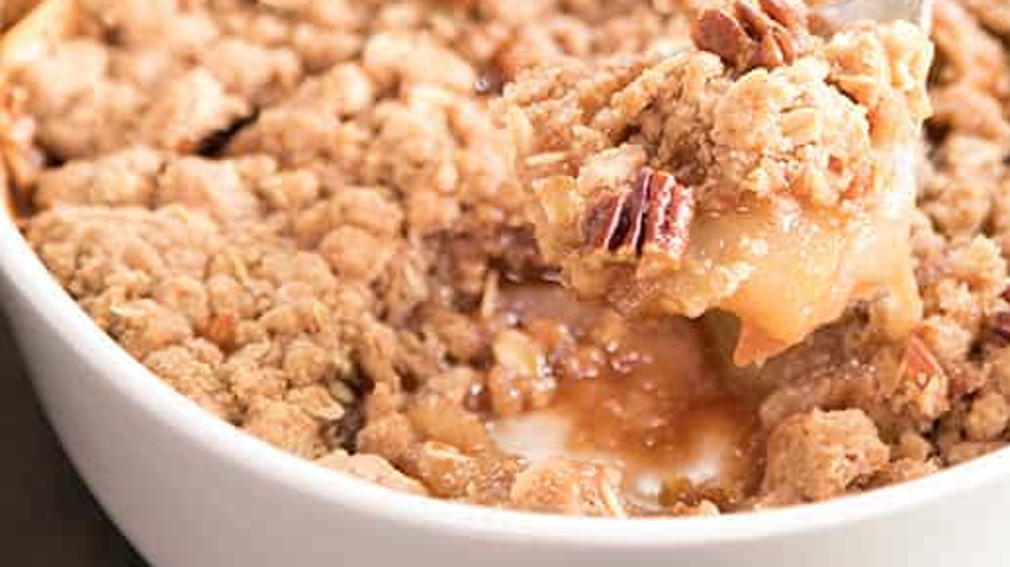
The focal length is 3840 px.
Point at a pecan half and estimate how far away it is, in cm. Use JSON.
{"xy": [750, 30], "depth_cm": 66.3}
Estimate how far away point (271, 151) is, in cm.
70.4
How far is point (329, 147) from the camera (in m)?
0.699
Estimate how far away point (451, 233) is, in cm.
69.0
